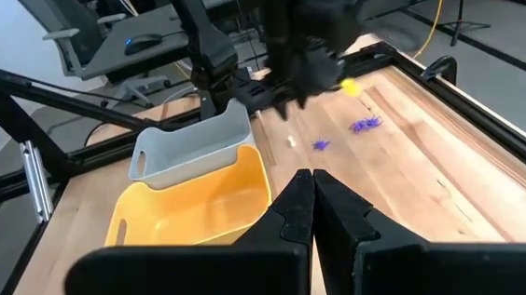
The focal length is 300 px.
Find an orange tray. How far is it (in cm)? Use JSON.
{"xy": [200, 212], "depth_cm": 45.5}
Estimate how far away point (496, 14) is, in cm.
252.1
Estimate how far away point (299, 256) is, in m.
0.035
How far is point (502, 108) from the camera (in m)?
1.670
